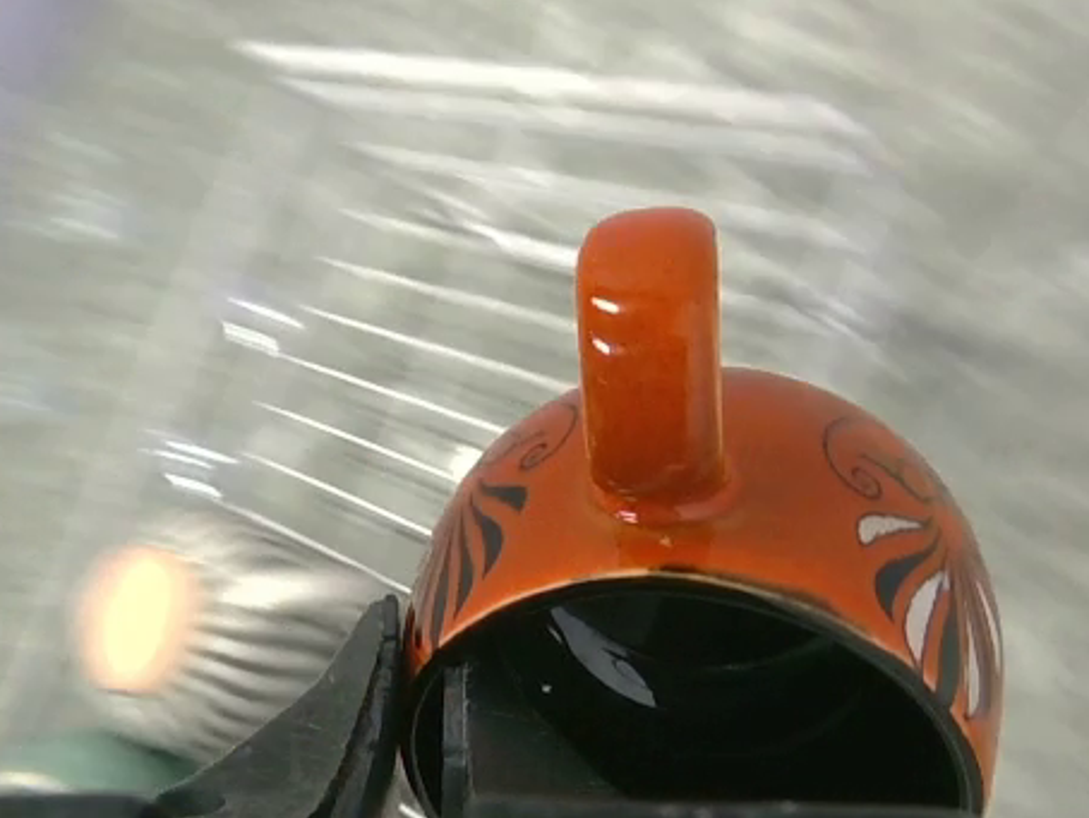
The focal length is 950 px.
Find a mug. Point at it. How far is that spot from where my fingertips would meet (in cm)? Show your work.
Where the fingertips would meet: at (427, 627), depth ≈ 14.9 cm
Mug: at (723, 576), depth ≈ 10.2 cm
Ahead = object depth - fingertip depth = 10.2 - 14.9 = -4.7 cm
Right of the fingertips ≈ 3.4 cm
Down from the fingertips ≈ -1.1 cm
Distance = √(ahead² + right² + down²) = √((-4.7)² + 3.4² + (-1.1)²) = 5.9 cm
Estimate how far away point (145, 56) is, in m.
0.674
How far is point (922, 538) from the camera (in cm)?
11.5
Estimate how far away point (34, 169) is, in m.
0.708
